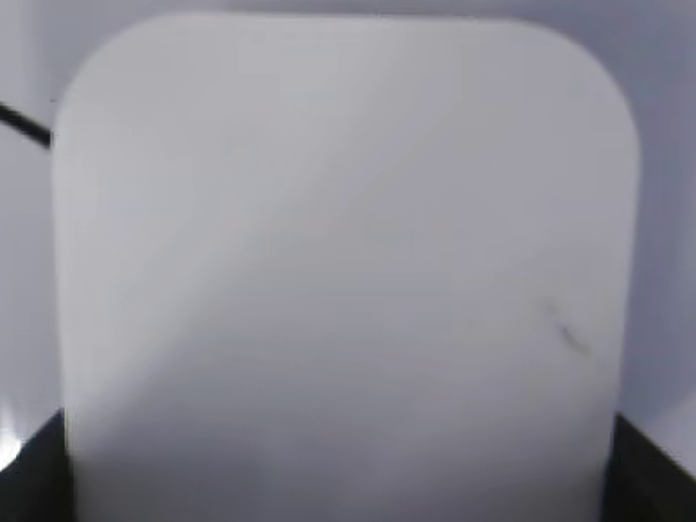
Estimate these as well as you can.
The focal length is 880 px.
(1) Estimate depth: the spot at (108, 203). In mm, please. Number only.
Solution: 93
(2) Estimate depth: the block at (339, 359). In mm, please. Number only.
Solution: 96
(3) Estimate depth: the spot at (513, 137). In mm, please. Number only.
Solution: 92
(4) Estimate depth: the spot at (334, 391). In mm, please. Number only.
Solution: 97
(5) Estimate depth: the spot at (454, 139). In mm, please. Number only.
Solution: 92
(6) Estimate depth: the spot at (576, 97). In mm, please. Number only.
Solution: 91
